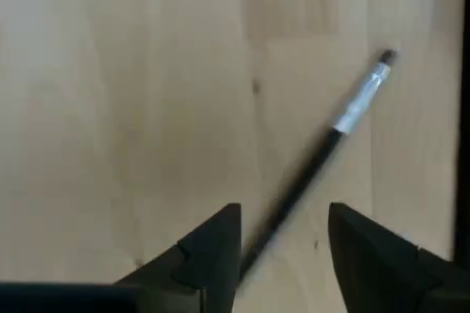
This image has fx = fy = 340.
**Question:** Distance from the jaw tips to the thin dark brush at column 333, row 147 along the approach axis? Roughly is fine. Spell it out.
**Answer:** three centimetres

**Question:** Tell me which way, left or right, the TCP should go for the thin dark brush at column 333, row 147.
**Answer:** right

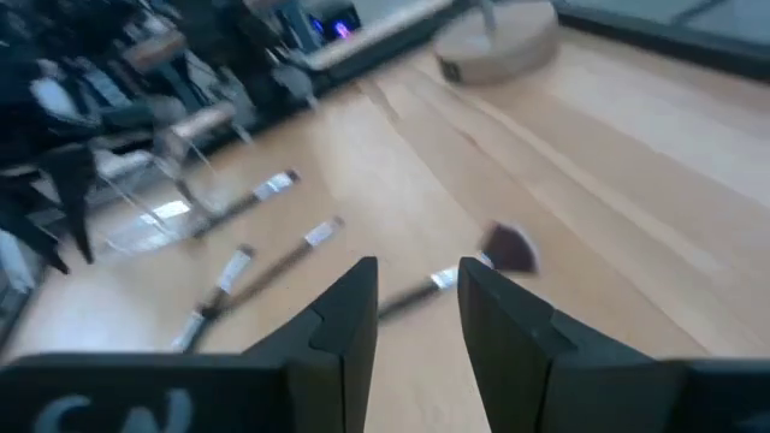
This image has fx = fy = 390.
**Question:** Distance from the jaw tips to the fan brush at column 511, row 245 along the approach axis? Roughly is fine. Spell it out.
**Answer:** fifteen centimetres

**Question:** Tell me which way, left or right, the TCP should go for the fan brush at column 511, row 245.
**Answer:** right

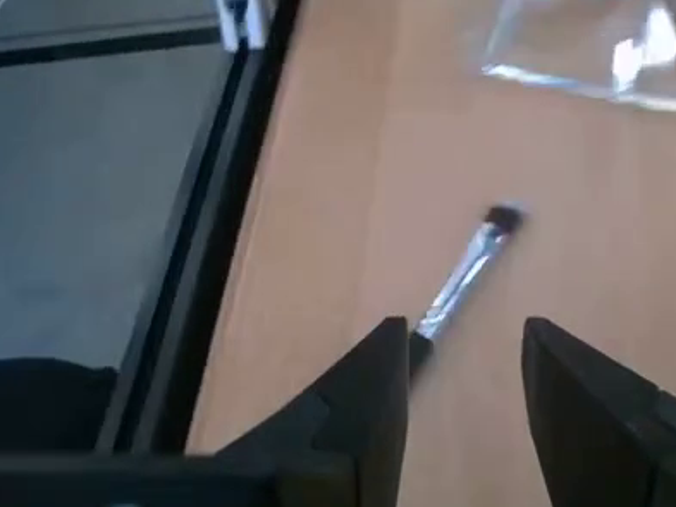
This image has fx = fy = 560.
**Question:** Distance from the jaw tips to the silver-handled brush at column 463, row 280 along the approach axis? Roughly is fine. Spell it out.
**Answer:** five centimetres

